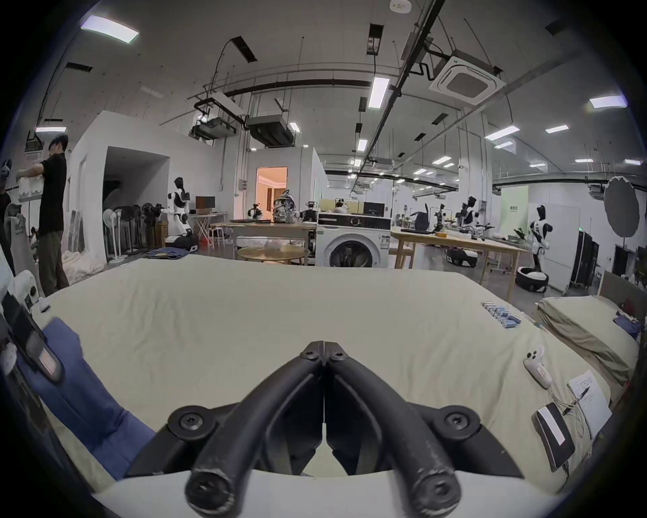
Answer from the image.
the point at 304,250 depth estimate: 74.3 in
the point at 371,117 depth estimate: 257.4 in
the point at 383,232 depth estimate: 57.0 in
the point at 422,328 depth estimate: 18.7 in
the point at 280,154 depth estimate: 233.2 in
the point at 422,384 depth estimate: 11.3 in
